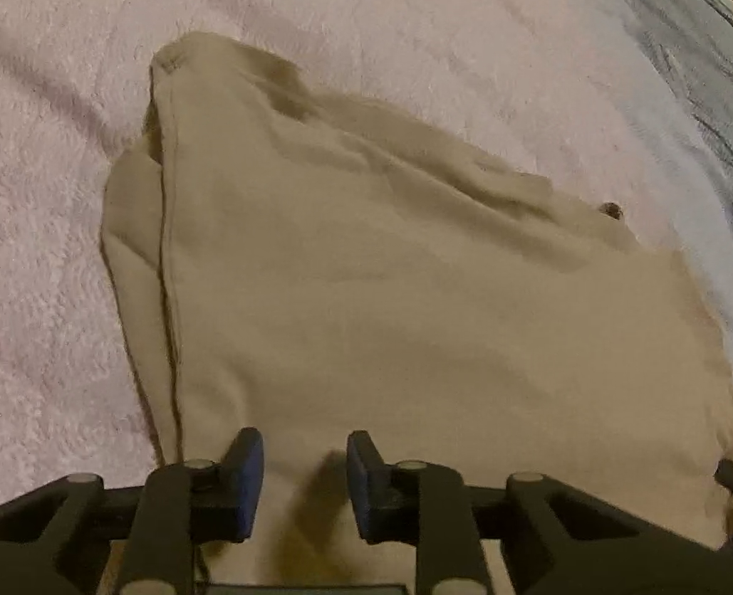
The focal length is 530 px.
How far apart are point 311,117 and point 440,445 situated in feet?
0.505

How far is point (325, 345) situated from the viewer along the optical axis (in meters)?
0.187

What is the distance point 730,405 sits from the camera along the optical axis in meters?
0.323

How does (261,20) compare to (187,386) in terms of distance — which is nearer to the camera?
(187,386)

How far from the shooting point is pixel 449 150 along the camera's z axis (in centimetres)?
26.9

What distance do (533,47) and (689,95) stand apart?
1.361 feet

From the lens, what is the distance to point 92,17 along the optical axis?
0.666 ft

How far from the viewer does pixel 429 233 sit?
0.241 m

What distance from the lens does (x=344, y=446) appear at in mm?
169

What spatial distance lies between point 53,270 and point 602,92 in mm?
495

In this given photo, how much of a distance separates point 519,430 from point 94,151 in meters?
0.202

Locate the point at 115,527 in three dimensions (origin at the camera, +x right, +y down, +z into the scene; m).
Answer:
(-0.046, 0.043, 0.083)

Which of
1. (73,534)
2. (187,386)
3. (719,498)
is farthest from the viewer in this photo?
(719,498)

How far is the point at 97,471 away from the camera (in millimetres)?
137

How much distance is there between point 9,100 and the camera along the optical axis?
16.8 centimetres

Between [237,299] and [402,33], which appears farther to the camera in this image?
[402,33]

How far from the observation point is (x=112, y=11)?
21.0 cm

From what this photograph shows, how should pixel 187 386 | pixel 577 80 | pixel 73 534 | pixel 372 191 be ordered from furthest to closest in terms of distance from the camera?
pixel 577 80 → pixel 372 191 → pixel 187 386 → pixel 73 534

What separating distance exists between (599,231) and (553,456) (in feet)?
0.563

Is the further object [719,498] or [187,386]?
[719,498]

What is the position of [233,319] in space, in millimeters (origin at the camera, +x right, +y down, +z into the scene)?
(-44, 7, 174)

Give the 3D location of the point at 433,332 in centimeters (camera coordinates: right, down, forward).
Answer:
(2.7, 1.4, 21.3)

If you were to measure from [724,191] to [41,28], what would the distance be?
0.702 m
